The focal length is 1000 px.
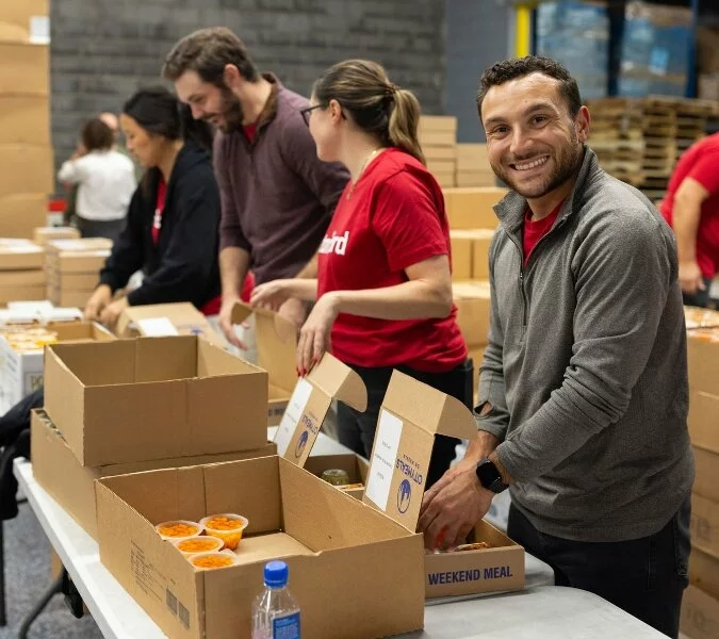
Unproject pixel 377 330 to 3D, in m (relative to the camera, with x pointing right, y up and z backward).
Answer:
(0.04, -0.03, -2.29)

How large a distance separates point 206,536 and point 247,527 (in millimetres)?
126

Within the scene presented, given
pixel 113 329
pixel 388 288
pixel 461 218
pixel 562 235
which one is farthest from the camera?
pixel 461 218

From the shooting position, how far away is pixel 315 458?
207 centimetres

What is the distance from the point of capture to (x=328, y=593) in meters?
1.37

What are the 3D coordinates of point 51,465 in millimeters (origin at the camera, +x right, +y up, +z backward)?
(-628, -299, -2047)

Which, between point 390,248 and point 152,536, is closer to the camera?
point 152,536

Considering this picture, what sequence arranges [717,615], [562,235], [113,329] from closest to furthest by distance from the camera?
[562,235]
[717,615]
[113,329]

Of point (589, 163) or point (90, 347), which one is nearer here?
point (589, 163)

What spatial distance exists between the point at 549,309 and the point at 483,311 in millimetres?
1973

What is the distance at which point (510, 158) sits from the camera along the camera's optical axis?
1.70 metres

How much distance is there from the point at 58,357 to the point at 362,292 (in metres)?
0.67

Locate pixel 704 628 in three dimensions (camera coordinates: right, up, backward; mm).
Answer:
(913, -818, -2652)

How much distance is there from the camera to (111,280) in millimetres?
3730

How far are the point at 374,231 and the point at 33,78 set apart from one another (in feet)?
10.3

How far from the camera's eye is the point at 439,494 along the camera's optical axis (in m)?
1.70

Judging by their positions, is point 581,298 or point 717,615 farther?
point 717,615

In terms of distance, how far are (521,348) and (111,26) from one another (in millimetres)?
7951

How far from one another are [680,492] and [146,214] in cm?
233

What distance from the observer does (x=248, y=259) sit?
3234 mm

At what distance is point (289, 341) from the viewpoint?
271cm

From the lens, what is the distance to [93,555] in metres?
1.75

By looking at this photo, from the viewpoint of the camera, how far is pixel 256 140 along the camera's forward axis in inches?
116
